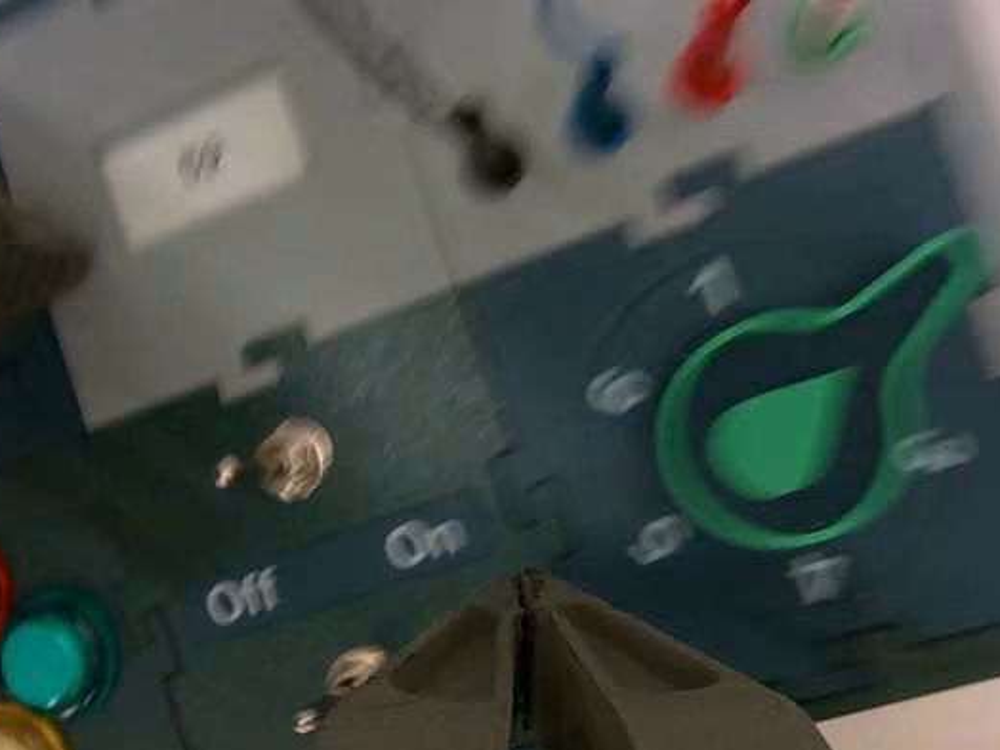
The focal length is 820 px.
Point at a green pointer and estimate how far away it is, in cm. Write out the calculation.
Location: (787, 418)
Opposite edges: (797, 309), (883, 510)
Size in pixels = √((883 − 797)² + (510 − 309)²) = 219 px
True size ≈ 3.9 cm
Depth = focal length × true size ÷ size in pixels = 820 × 3.9 ÷ 219 = 14.6 cm
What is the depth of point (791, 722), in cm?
8.0
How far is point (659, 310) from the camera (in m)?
0.170
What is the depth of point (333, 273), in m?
0.184
